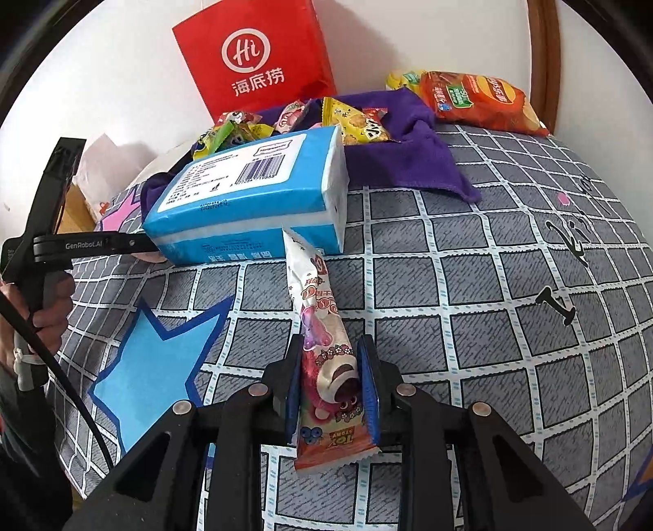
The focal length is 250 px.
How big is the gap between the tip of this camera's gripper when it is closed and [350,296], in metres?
0.031

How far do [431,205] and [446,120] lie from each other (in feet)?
0.600

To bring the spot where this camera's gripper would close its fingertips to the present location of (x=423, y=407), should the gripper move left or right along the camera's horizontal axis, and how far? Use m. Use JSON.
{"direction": "right", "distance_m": 0.028}

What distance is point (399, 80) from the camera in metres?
0.312

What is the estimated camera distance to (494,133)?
0.783 feet

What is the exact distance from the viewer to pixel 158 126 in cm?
44.7

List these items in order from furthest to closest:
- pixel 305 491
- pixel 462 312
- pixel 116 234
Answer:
pixel 116 234
pixel 462 312
pixel 305 491

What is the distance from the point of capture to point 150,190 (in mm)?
245

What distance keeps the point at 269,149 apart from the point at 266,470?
194 millimetres

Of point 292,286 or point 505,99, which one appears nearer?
point 292,286

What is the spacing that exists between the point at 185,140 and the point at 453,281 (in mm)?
671

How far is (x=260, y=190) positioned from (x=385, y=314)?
0.097m

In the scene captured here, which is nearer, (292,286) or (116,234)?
(292,286)

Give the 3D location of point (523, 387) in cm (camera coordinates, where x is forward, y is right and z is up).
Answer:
(8.7, 9.3, -5.3)

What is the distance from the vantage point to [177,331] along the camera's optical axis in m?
0.155

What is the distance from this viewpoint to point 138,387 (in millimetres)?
127

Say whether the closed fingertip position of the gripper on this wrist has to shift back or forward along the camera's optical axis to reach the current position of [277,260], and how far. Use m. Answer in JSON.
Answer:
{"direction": "forward", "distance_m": 0.038}

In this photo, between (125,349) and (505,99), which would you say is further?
(505,99)

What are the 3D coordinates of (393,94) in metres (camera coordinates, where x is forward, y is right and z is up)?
(0.283, 0.089, 0.264)

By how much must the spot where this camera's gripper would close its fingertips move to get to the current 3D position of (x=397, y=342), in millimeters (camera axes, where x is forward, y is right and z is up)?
(-8, 33, 4)

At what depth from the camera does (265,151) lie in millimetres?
157

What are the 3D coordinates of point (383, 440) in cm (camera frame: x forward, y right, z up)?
(6.3, 1.6, -4.9)

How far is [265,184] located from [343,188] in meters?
0.060

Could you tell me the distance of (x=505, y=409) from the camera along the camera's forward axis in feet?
0.277

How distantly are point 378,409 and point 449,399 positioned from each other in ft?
0.161

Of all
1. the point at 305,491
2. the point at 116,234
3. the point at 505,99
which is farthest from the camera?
the point at 505,99

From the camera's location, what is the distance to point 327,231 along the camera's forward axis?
0.473 feet
